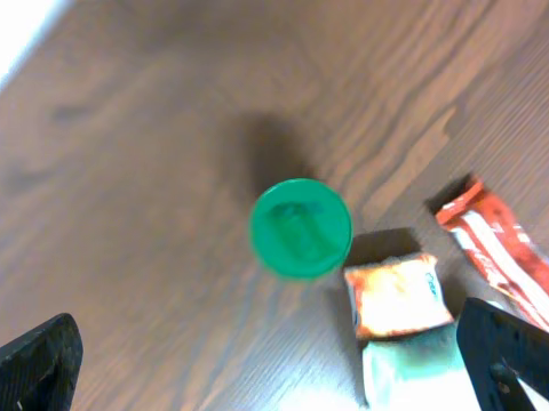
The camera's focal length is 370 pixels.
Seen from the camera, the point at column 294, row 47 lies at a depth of 327 mm.
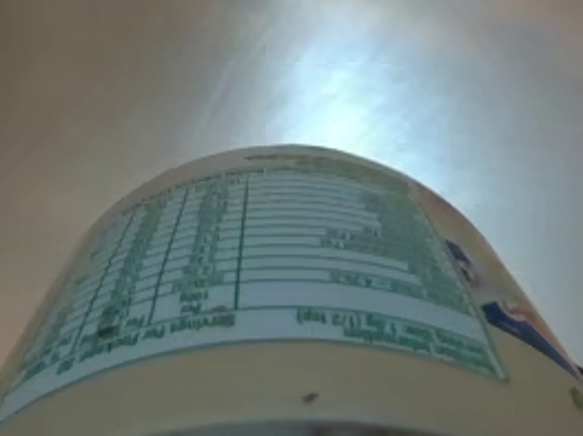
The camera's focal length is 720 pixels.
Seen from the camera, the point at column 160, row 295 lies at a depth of 73 mm.
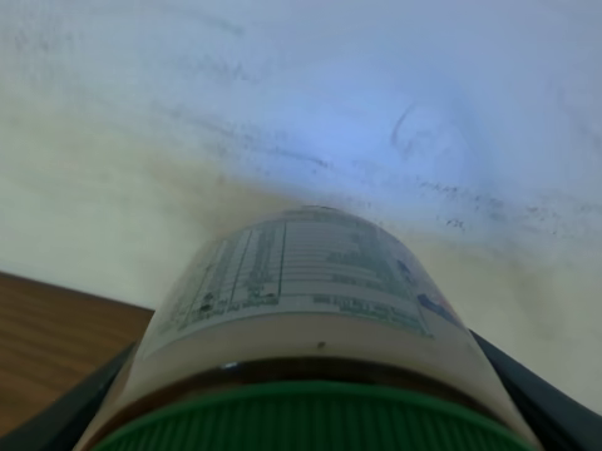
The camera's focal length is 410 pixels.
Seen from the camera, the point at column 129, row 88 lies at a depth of 152 mm.
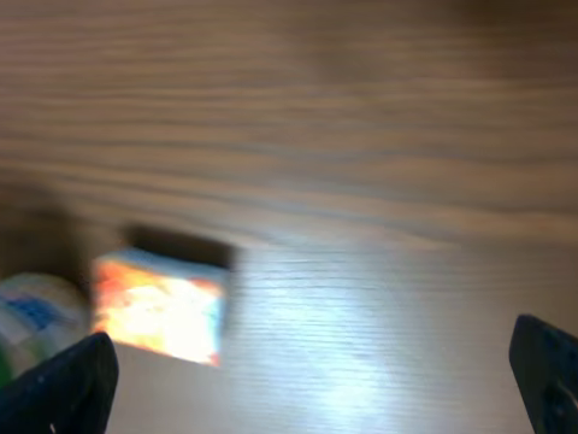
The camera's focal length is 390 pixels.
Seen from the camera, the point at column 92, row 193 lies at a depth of 244 mm.
